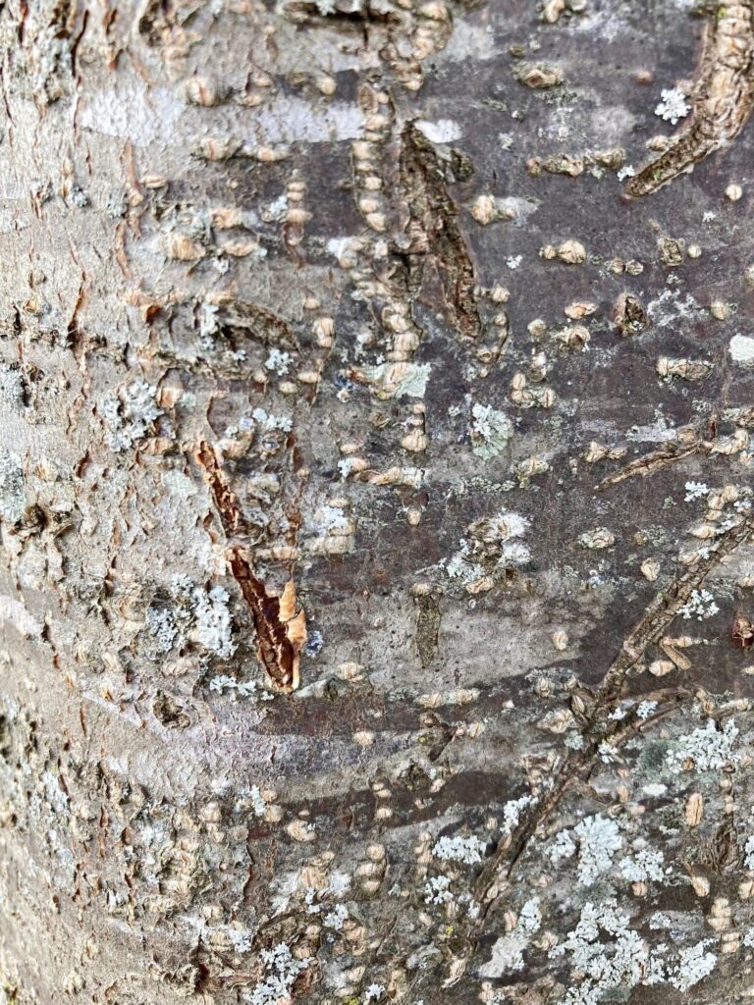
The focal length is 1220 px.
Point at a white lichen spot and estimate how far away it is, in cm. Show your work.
Location: (705, 748)
Edge pixels: (665, 762), (737, 737)
Span in the image = sqrt((737 - 665)^2 + (762 - 737)^2) = 76 px
Actual span: about 2.0 cm
Distance = focal length * actual span / span in the image = 1220 * 2.0 / 76 = 32.1 cm
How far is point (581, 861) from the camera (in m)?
0.32
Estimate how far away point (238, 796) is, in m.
0.30
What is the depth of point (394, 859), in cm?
30.8
